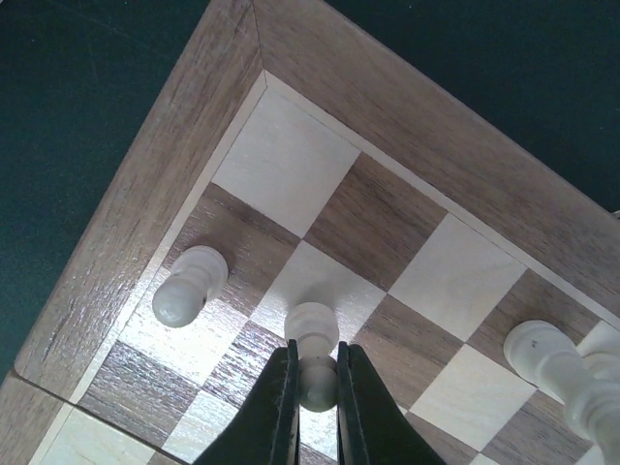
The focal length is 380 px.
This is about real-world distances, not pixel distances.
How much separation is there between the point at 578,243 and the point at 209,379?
120mm

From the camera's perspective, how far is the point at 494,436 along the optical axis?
127 mm

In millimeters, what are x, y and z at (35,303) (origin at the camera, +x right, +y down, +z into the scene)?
(-102, 27, 142)

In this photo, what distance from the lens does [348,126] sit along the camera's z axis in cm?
10.3

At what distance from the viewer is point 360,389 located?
0.067m

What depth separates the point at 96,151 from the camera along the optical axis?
0.421 ft

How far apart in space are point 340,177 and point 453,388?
78 mm

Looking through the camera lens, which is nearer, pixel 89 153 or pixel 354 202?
pixel 354 202

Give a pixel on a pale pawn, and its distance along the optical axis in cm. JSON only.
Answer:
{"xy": [316, 329], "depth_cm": 10.2}

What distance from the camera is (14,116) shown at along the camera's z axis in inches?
4.94

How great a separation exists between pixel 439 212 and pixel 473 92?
46 millimetres

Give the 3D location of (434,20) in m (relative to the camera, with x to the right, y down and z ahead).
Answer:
(0.040, -0.067, 0.118)

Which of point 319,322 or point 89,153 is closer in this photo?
point 319,322

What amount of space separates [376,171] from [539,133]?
0.211 ft

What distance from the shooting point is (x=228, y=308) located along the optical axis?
0.378ft

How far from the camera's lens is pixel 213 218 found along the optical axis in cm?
10.9

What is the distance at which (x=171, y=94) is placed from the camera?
10.1 cm

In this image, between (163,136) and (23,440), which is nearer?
(163,136)
